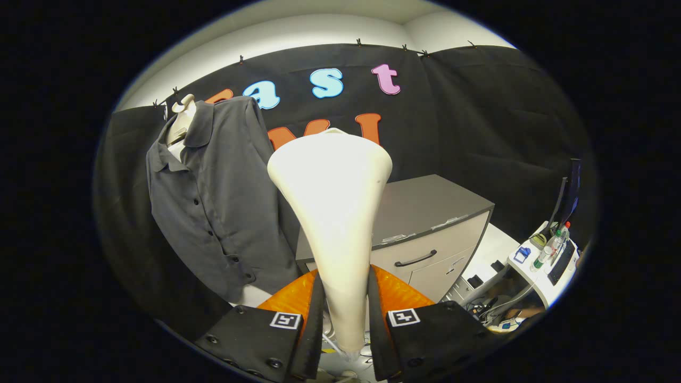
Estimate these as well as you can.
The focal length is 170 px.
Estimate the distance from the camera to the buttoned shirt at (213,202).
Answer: approximately 14 inches
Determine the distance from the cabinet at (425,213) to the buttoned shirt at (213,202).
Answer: approximately 22 inches
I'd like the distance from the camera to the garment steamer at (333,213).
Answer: approximately 5 inches
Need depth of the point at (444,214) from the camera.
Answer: approximately 16 inches
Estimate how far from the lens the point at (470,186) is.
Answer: approximately 42 inches
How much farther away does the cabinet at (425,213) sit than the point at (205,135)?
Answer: approximately 5 inches
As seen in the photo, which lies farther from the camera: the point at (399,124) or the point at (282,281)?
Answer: the point at (399,124)
